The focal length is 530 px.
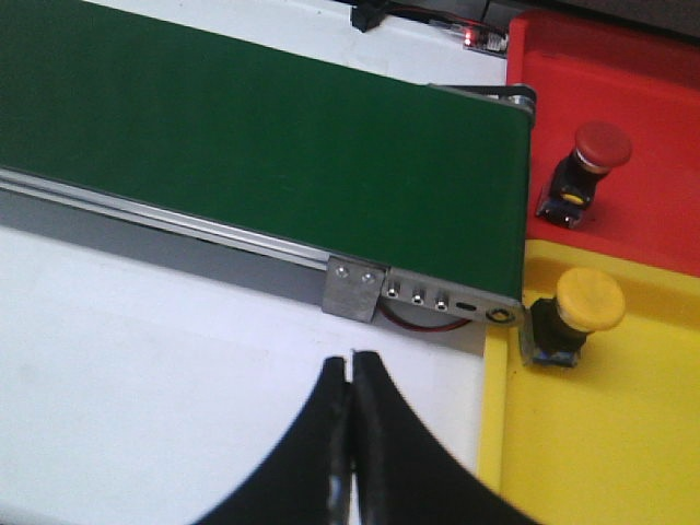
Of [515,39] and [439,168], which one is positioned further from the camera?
[515,39]

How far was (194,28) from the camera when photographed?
1.266 feet

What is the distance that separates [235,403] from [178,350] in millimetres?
50

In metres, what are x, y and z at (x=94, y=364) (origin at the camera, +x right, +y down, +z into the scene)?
(-0.157, 0.069, 0.327)

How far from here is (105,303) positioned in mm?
348

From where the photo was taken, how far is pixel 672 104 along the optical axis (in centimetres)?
50.5

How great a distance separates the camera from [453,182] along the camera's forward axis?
0.338 meters

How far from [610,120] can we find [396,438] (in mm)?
485

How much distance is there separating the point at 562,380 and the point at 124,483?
0.884 ft

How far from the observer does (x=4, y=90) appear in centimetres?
33.7

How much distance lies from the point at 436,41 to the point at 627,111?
188 mm

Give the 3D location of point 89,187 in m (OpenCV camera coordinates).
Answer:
(-0.152, -0.036, 0.310)

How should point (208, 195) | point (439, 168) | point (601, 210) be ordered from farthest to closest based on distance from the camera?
point (601, 210)
point (439, 168)
point (208, 195)

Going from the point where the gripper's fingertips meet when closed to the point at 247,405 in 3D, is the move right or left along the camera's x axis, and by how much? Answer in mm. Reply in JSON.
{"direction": "left", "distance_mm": 65}

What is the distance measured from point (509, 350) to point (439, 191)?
0.377 feet

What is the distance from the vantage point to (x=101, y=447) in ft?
0.995

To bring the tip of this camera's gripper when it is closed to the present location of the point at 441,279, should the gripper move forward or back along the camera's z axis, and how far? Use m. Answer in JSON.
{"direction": "forward", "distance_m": 0.183}

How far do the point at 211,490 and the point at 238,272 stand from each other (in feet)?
0.453

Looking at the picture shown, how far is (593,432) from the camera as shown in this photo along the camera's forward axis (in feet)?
1.093

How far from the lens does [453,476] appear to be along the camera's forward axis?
0.231 feet

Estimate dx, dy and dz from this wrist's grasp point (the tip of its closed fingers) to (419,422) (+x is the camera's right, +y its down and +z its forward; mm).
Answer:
(10, -4, -31)

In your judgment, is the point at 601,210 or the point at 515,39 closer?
the point at 601,210

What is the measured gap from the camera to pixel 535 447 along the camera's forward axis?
32.5 centimetres

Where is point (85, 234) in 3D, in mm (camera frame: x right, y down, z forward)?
(-185, -11, 372)

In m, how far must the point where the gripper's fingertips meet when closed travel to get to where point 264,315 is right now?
0.247

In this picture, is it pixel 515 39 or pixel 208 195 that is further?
pixel 515 39

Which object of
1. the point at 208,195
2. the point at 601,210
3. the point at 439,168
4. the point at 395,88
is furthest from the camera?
the point at 601,210
